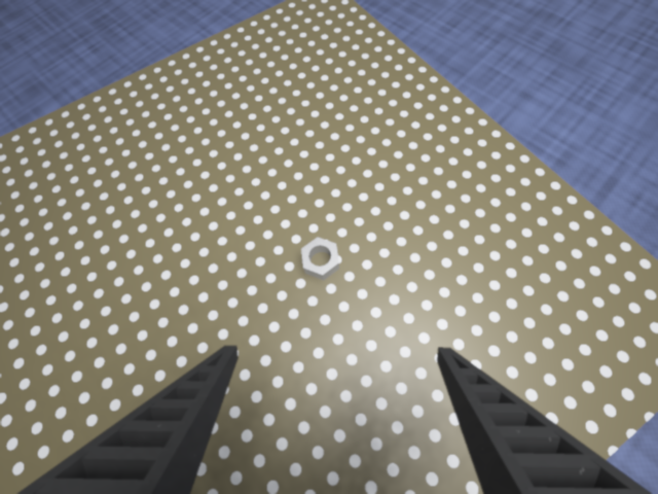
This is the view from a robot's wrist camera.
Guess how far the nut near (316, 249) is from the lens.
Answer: The depth is 19.3 centimeters.
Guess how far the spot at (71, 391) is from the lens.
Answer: The depth is 17.6 centimeters.
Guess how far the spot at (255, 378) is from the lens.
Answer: The depth is 17.4 centimeters.
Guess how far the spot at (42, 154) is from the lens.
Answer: The depth is 23.8 centimeters.
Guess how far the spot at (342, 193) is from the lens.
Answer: The depth is 21.3 centimeters.
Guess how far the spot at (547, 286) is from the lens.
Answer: The depth is 18.4 centimeters.
